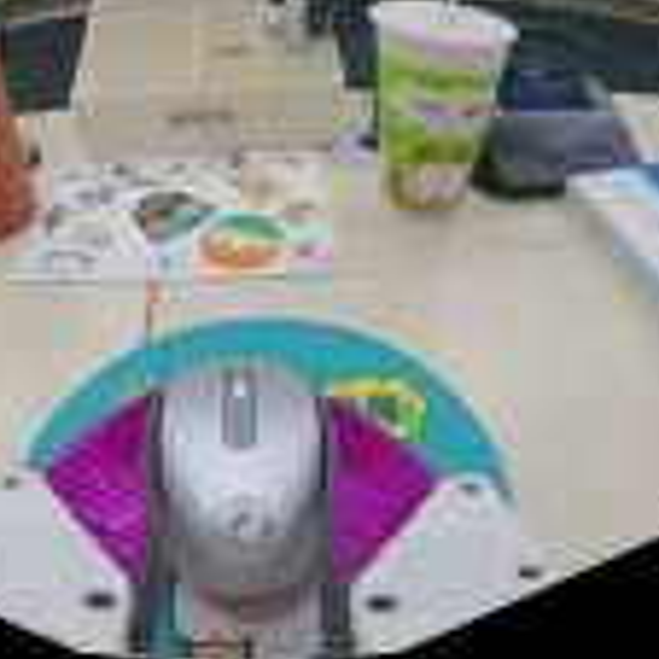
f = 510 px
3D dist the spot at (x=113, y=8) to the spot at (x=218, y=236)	269 mm
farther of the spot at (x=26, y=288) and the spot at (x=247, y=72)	The spot at (x=247, y=72)
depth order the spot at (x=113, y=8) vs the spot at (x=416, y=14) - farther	The spot at (x=113, y=8)
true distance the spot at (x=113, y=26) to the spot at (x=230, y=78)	130 mm
